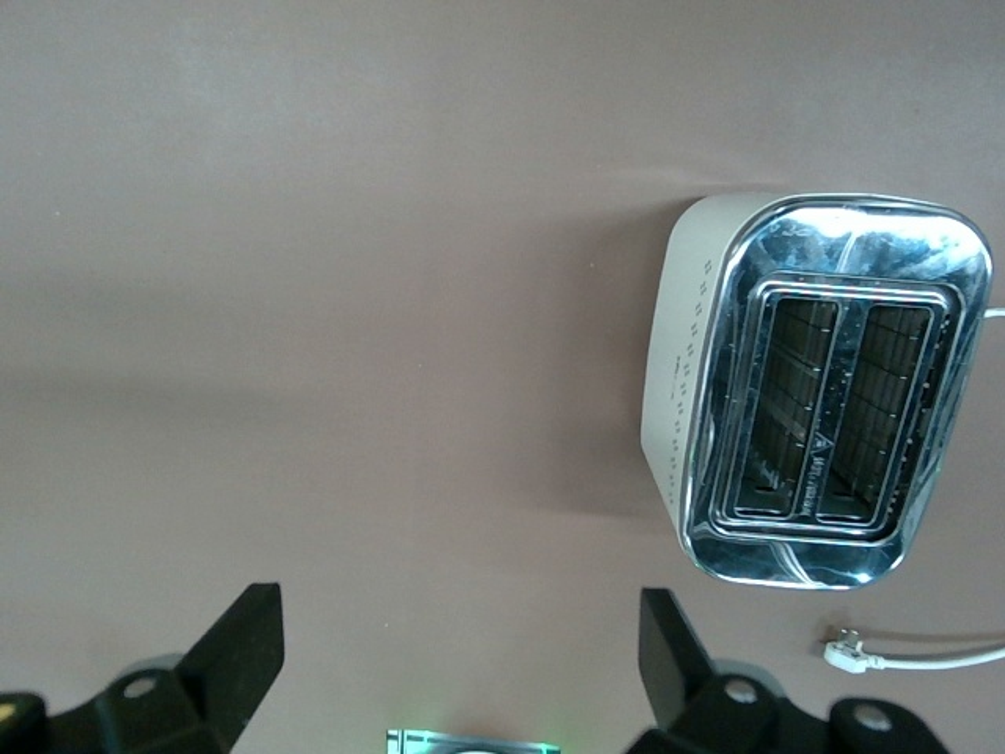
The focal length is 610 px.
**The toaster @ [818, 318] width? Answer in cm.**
20.5

